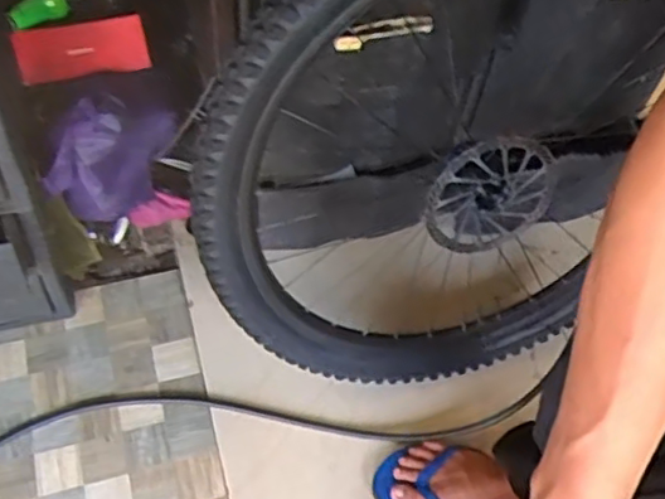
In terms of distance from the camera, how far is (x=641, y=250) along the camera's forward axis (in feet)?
1.250

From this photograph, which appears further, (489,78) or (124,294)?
(124,294)

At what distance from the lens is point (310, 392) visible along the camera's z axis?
117.6 centimetres

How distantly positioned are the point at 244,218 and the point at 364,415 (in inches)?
17.17

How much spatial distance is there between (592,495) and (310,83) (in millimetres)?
627

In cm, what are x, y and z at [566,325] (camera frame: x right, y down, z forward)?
(36.6, 11.9, 118.0)

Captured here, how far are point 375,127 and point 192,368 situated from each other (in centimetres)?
47.7

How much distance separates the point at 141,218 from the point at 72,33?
35.4cm

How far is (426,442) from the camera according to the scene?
1114 millimetres

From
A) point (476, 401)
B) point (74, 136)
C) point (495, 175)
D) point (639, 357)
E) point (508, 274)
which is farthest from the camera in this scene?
point (508, 274)

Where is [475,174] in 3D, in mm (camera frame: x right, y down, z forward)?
(175, -92, 919)

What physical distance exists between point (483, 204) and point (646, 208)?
58.0 centimetres

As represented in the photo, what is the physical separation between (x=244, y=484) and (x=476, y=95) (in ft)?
2.169

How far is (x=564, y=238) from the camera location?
132.5 centimetres

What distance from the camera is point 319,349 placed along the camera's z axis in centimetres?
105.6

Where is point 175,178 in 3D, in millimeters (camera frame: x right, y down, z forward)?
(-270, -123, 1273)

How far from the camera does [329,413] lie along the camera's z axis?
1164mm

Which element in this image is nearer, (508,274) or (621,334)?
(621,334)

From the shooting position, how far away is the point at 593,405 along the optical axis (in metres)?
0.408

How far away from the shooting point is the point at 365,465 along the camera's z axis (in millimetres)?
1118

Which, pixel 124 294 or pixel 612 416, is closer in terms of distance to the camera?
pixel 612 416

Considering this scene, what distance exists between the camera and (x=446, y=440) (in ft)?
3.645

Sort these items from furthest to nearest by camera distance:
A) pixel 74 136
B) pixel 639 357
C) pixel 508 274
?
pixel 508 274, pixel 74 136, pixel 639 357
